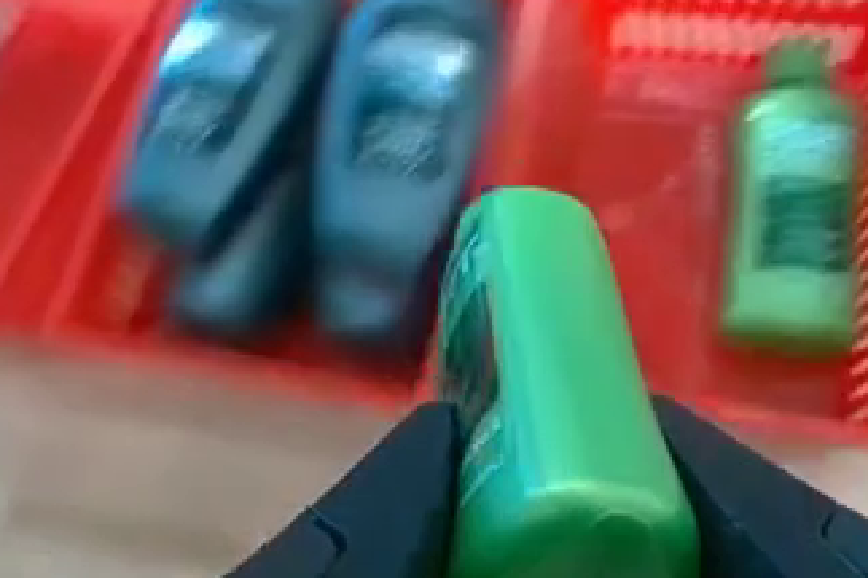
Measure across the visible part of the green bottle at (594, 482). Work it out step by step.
True span ≈ 2.0 cm
Endpoints: (461, 484), (679, 482)
Span in the image = √((679 - 461)² + (484 - 482)²) = 218 px
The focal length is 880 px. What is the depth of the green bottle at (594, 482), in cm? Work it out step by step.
Depth = focal length × true span / span in the image = 880 × 2.0 / 218 = 8.1 cm
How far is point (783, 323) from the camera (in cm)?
25.0
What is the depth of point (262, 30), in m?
0.252
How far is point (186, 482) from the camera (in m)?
0.284
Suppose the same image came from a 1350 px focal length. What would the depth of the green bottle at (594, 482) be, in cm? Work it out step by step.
Depth = focal length × true span / span in the image = 1350 × 2.0 / 218 = 12.4 cm
